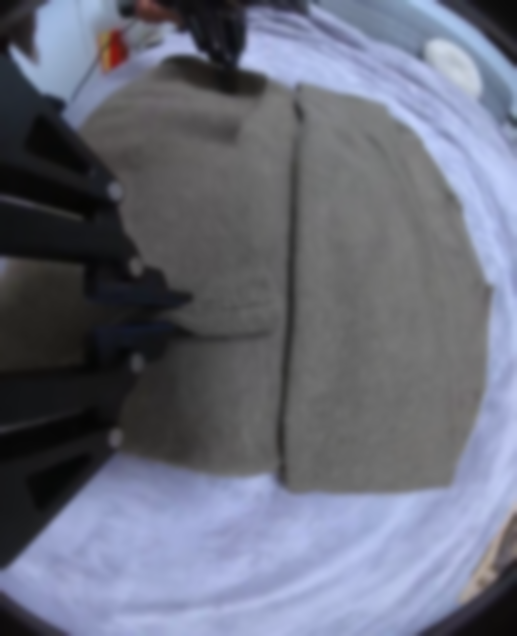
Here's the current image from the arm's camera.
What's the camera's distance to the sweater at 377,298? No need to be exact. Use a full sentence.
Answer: Looking through the camera, the sweater at 377,298 is about 6 inches away.
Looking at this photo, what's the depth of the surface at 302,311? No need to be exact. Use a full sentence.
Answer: The surface at 302,311 appears at a camera distance of 5 inches.
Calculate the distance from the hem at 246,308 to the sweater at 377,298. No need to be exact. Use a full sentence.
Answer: Measured point to point, the hem at 246,308 and the sweater at 377,298 are 3 inches apart.
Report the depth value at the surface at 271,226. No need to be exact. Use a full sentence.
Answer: From where the picture was taken, the surface at 271,226 is about 6 inches away.
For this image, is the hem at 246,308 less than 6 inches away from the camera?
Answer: yes
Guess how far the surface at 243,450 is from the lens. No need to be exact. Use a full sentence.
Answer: From the viewpoint of this photo, the surface at 243,450 is 4 inches away.
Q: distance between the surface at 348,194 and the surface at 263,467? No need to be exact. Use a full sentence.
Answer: The distance separating the surface at 348,194 and the surface at 263,467 is roughly 8 inches.
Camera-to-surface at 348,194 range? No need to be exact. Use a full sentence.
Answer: The estimated depth of the surface at 348,194 from the camera is 6 inches.
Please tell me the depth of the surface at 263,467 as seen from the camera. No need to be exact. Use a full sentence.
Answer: Measured from the camera, the surface at 263,467 is 4 inches away.
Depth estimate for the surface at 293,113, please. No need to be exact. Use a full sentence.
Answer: The camera sees the surface at 293,113 at a depth of 7 inches.
